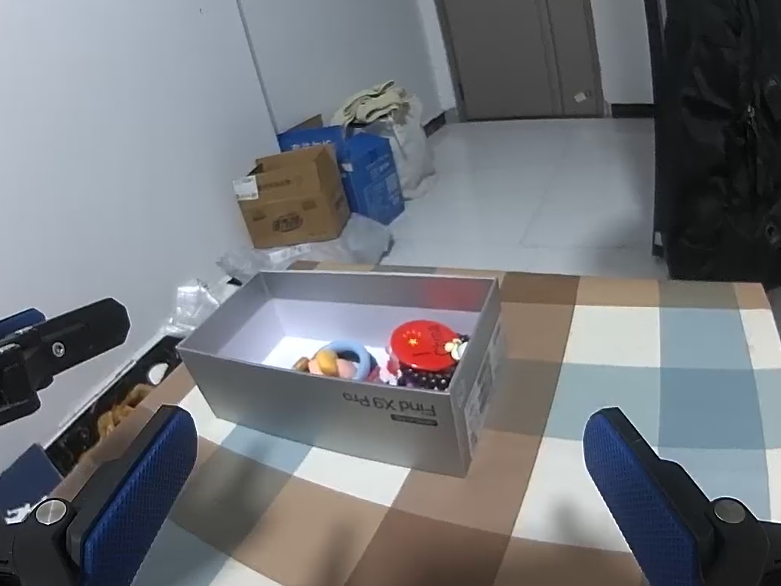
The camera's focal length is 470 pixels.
The red disc at (419, 345) is roughly 3.4 cm across.
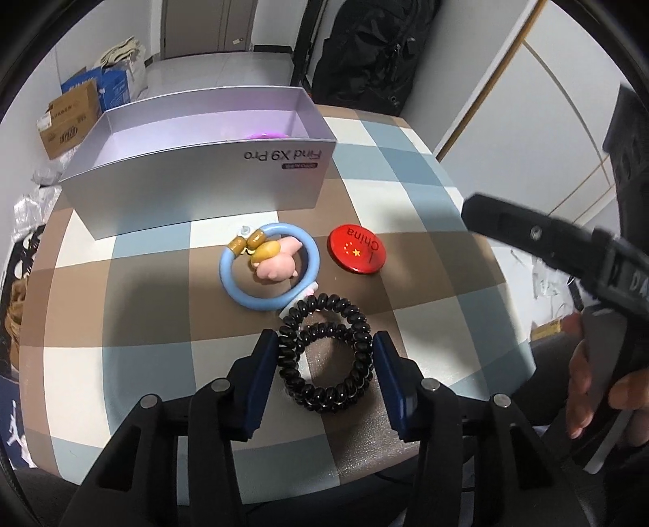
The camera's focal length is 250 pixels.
The red round badge at (355, 246) is roughly 4.2 cm across.
